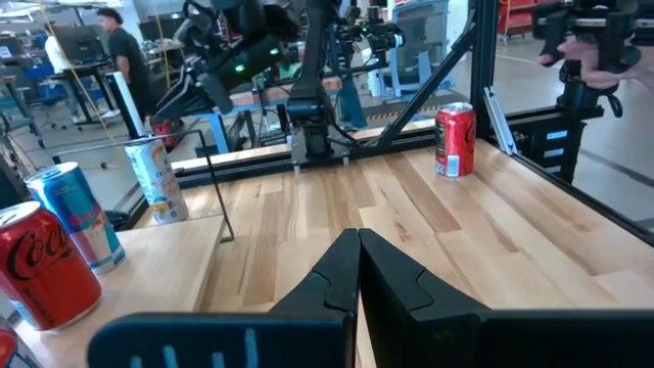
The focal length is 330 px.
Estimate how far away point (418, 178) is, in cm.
61.7
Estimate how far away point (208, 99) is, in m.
0.47
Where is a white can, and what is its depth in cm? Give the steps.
Location: (146, 153)
Endpoints: (141, 188), (174, 175)
Span in pixels = sqrt((174 - 141)**2 + (188 - 175)**2) = 35 px
True span ~ 5.8 cm
Depth = focal length * true span / span in pixels = 330 * 5.8 / 35 = 54.7 cm
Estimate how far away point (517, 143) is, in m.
0.74
